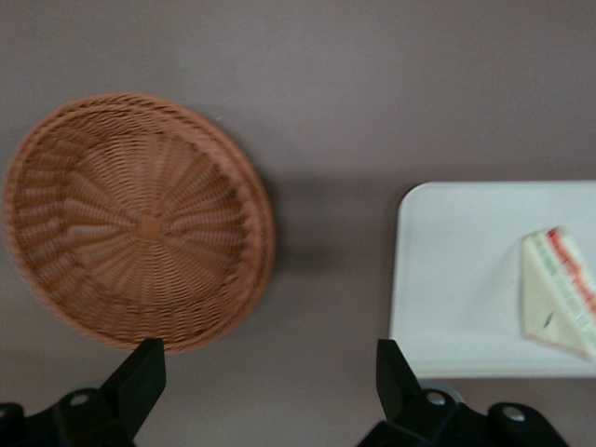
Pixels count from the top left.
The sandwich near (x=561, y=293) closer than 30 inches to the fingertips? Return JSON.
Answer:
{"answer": true}
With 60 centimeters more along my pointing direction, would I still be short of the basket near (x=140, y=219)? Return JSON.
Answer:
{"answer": false}
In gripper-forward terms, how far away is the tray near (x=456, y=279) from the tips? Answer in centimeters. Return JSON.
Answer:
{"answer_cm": 28.7}
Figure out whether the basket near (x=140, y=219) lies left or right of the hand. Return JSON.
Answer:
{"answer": "left"}
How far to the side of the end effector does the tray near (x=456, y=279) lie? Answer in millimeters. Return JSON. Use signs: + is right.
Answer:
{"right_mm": 212}
